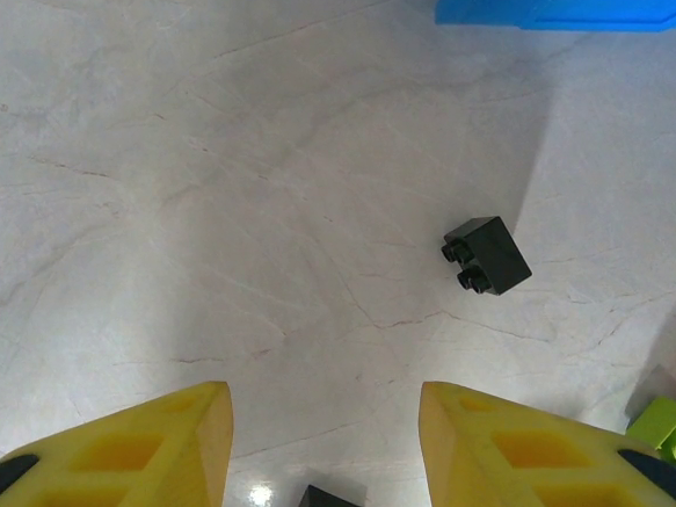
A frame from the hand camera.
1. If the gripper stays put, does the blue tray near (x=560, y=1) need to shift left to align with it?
yes
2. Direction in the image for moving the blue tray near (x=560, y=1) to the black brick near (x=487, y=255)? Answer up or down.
down
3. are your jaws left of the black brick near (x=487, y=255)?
yes
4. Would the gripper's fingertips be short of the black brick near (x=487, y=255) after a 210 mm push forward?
no
